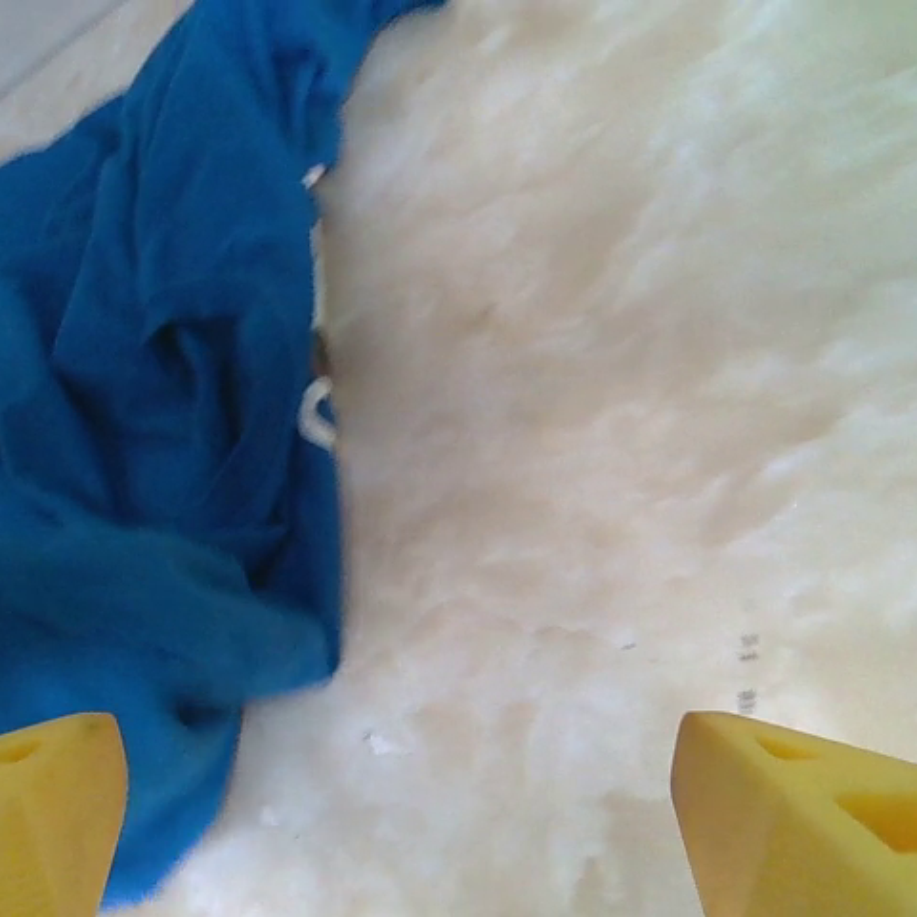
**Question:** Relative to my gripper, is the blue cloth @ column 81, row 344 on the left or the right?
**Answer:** left

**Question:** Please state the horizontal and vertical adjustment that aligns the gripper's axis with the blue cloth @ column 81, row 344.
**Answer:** 145 millimeters to the left and 28 millimeters down

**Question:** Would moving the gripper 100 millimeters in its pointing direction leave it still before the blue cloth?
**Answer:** yes

